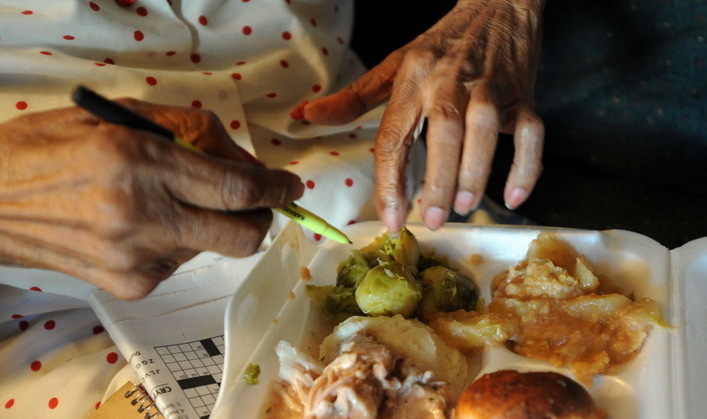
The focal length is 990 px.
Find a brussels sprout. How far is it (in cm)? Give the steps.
Position in the image: (388, 291)
Endpoints: (356, 295), (421, 287)
Apparent span = √((421 − 356)² + (295 − 287)²) = 65 px
Real span ≈ 3.3 cm
Depth = focal length × real span / apparent span = 990 × 3.3 / 65 = 50.3 cm
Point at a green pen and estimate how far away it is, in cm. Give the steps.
Position in the image: (149, 126)
Endpoints: (76, 90), (350, 242)
Apparent span = √((350 − 76)² + (242 − 90)²) = 313 px
Real span ≈ 12.7 cm
Depth = focal length × real span / apparent span = 990 × 12.7 / 313 = 40.2 cm
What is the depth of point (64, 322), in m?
0.58
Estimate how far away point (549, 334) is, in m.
0.48
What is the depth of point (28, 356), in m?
0.56
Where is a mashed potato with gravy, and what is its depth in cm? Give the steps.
Position in the image: (404, 344)
Endpoints: (336, 327), (468, 366)
Apparent span = √((468 − 336)² + (366 − 327)²) = 138 px
Real span ≈ 6.6 cm
Depth = focal length × real span / apparent span = 990 × 6.6 / 138 = 47.3 cm
